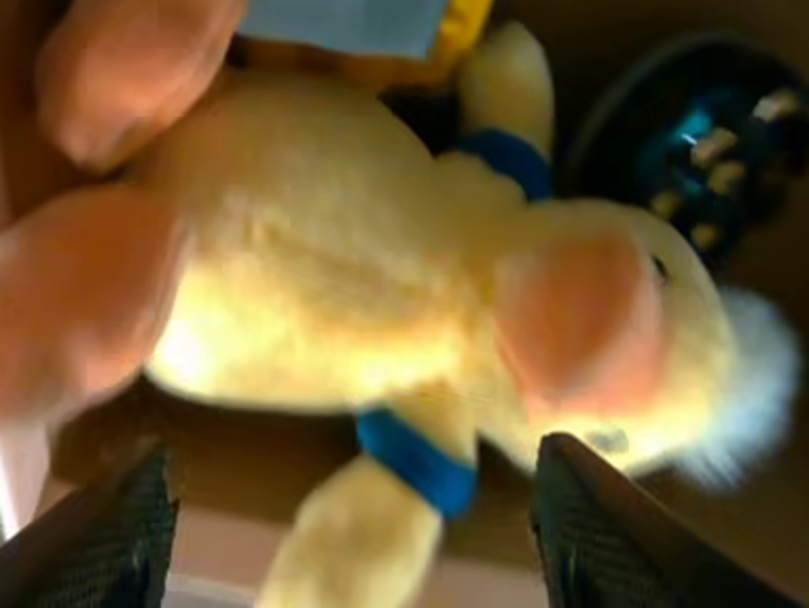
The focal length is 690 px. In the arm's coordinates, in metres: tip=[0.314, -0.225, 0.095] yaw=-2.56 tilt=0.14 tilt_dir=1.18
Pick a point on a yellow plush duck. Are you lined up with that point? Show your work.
Yellow plush duck: pixel (308, 270)
Going straight down, the gripper lands at: (368, 376)
Gap right in the image: about -0.010 m
Gap up in the image: about 0.018 m
Image right, in the arm's axes = (cos(yaw), sin(yaw)) = (cos(-2.56), sin(-2.56)) = (-0.836, -0.549)
Image up, in the arm's axes = (-sin(yaw), cos(yaw)) = (0.549, -0.836)
Move = gap right * image right + gap up * image up = -0.010 * (-0.836, -0.549) + 0.018 * (0.549, -0.836) = (0.018, -0.010) m
Target = tip + move = (0.314, -0.225) + (0.018, -0.010) = (0.332, -0.235) m
Length of the move = sqrt(0.018^2 + (-0.010)^2) = 0.021 m
Lined up (within 0.02 m)? 0.021 >= 0.02, so no
